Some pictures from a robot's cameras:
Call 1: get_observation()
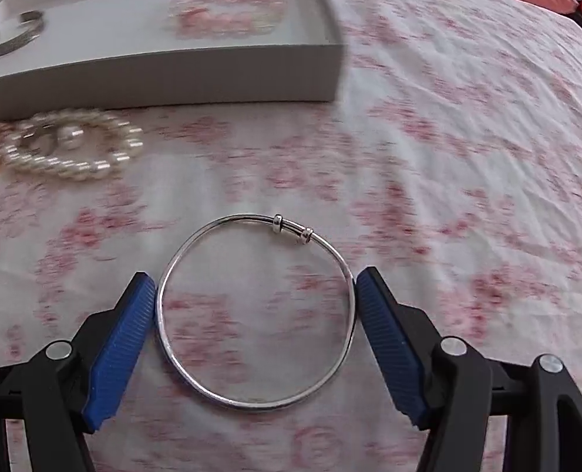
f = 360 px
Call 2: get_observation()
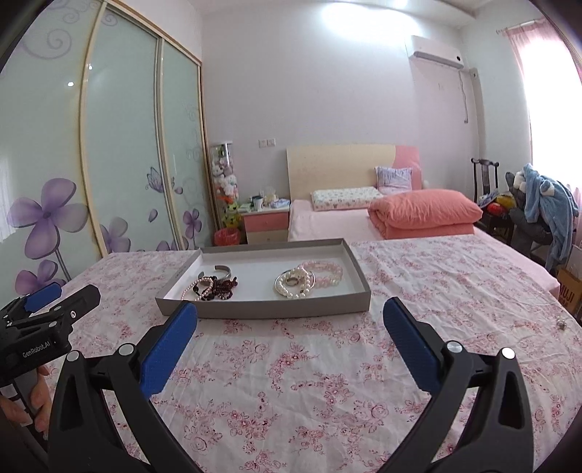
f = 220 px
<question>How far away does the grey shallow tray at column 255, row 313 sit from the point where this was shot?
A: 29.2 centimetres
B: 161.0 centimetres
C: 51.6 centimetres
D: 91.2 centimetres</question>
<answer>A: 29.2 centimetres</answer>
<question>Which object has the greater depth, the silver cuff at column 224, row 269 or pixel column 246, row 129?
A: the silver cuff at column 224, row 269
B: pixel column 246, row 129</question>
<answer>B: pixel column 246, row 129</answer>
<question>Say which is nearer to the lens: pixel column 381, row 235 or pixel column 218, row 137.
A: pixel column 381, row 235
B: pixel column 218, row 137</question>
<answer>A: pixel column 381, row 235</answer>
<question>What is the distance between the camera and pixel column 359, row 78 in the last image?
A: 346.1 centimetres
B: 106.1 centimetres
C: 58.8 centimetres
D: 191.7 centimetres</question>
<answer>D: 191.7 centimetres</answer>
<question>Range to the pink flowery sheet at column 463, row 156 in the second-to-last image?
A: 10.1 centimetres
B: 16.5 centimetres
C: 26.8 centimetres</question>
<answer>B: 16.5 centimetres</answer>
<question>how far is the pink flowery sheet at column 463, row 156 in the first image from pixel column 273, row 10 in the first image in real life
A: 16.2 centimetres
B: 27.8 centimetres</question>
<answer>A: 16.2 centimetres</answer>
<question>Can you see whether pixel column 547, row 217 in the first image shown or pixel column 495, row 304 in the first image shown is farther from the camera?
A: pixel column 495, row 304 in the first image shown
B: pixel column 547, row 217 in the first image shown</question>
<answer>B: pixel column 547, row 217 in the first image shown</answer>
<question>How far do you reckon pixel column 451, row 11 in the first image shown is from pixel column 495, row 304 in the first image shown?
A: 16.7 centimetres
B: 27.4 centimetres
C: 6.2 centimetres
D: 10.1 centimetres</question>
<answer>B: 27.4 centimetres</answer>
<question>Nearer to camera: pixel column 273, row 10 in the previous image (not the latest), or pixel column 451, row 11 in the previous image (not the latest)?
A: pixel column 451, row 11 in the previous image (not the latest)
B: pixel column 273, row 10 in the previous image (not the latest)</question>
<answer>B: pixel column 273, row 10 in the previous image (not the latest)</answer>
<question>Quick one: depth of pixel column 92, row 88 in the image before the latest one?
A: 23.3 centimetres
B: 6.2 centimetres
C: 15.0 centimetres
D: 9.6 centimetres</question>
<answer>C: 15.0 centimetres</answer>
